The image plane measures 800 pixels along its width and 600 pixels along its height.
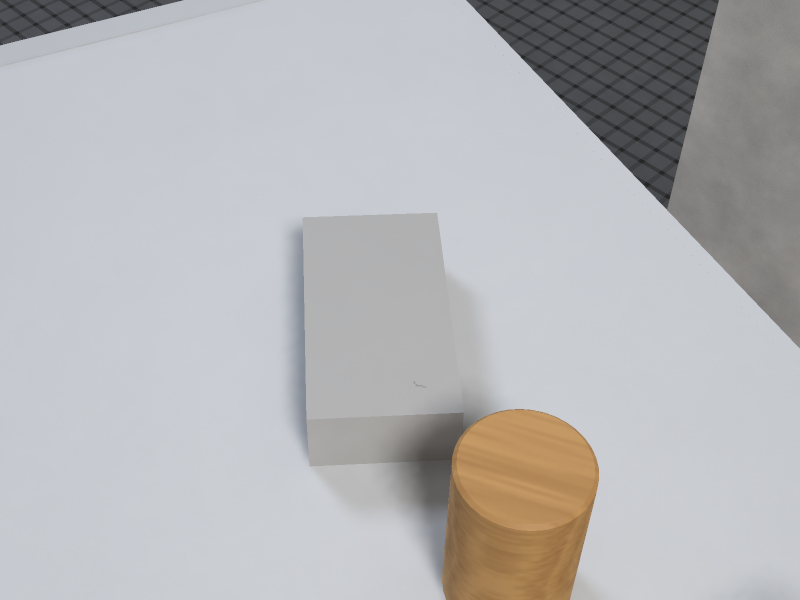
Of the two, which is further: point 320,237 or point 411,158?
point 411,158

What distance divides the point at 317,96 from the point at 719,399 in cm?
13.7

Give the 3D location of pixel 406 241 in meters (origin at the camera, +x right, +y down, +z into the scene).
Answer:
(0.001, -0.013, 0.258)

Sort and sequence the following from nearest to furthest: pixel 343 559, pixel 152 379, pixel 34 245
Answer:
pixel 343 559
pixel 152 379
pixel 34 245

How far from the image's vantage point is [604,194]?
0.960ft

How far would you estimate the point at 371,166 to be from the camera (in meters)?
0.298

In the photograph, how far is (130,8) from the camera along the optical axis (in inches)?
95.38

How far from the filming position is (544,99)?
1.046 feet

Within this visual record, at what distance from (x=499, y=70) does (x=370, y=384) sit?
13.1 centimetres

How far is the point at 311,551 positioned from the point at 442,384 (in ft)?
0.133

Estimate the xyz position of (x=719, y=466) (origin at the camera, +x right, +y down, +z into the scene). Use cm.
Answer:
(6.4, 3.4, 23.7)

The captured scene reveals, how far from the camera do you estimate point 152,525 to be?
225 millimetres

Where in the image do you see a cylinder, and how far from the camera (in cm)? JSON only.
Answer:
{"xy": [518, 508], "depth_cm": 18.5}

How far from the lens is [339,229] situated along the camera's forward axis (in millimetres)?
260

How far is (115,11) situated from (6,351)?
7.539 feet

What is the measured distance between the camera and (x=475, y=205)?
289 mm

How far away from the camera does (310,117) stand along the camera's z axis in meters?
0.312
